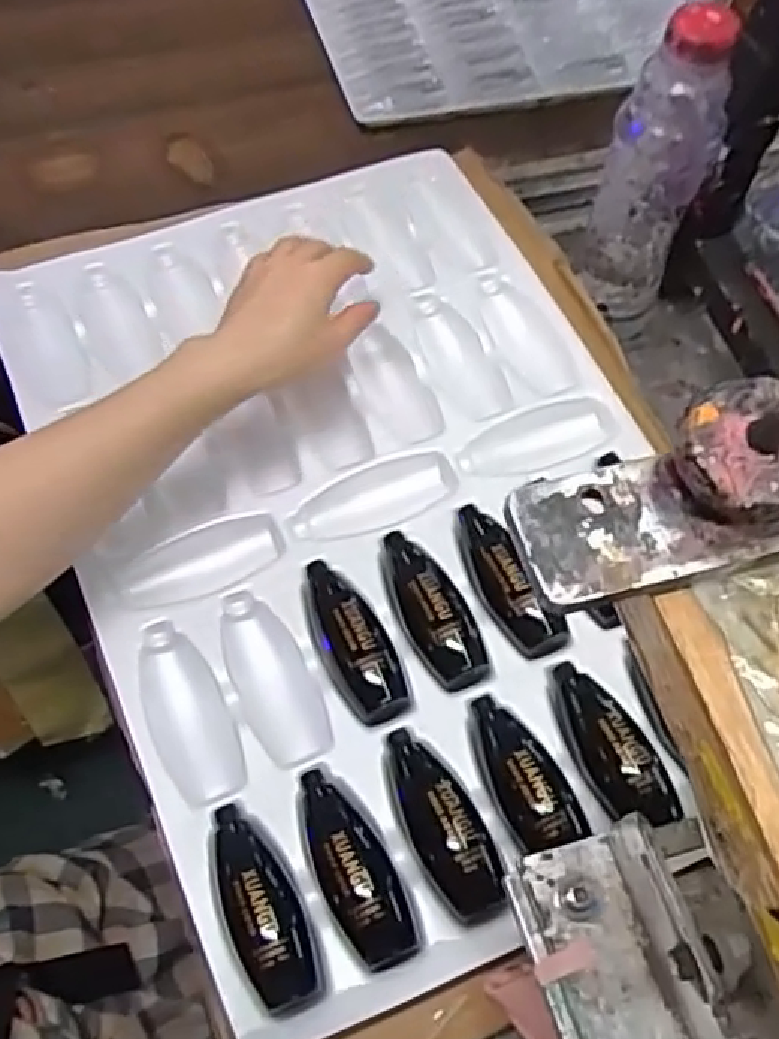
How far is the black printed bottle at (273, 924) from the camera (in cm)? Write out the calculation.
Opposite edges: (219, 807), (300, 1008)
Real size ≈ 10.7 cm
Apparent size = sqrt((300 - 219)^2 + (1008 - 807)^2) = 217 px
Focal length ≈ 890 px
Distance from the camera = focal length * real size / apparent size = 890 * 10.7 / 217 = 43.9 cm
